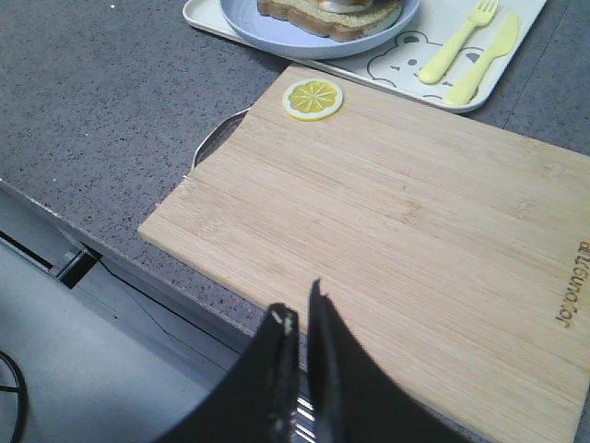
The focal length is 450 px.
[INFO] pixel (209, 246) observed depth: 0.35 m
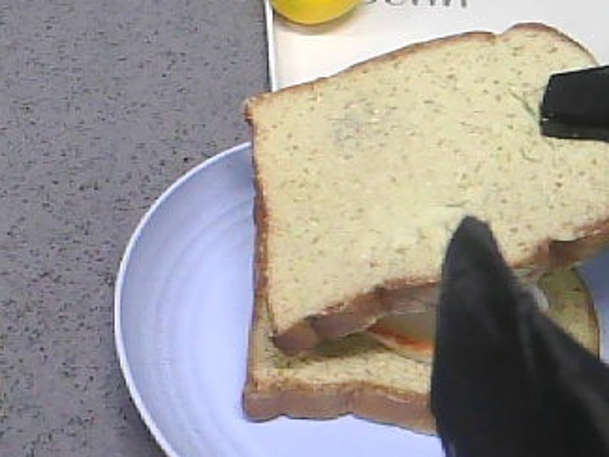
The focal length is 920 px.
[INFO] pixel (420, 318) observed depth: 0.37 m
